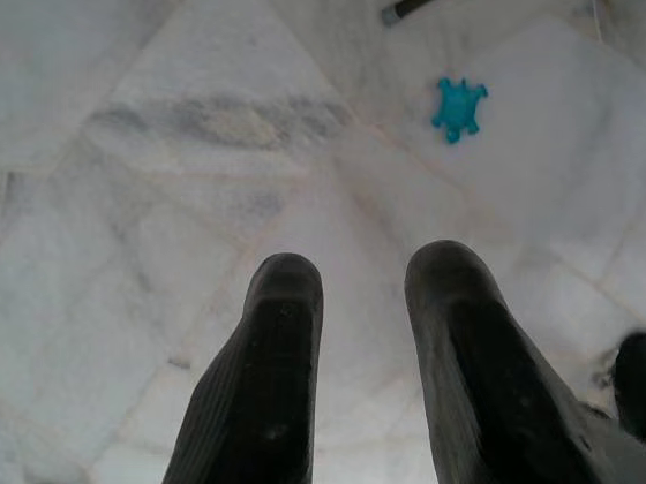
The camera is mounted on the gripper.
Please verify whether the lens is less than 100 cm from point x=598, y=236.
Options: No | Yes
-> Yes
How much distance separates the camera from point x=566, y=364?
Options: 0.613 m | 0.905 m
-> 0.613 m
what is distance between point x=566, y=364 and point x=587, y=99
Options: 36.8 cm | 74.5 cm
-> 36.8 cm
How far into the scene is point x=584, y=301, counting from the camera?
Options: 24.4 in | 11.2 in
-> 24.4 in
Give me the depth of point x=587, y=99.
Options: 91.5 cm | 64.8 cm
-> 64.8 cm
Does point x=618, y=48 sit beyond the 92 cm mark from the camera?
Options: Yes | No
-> No
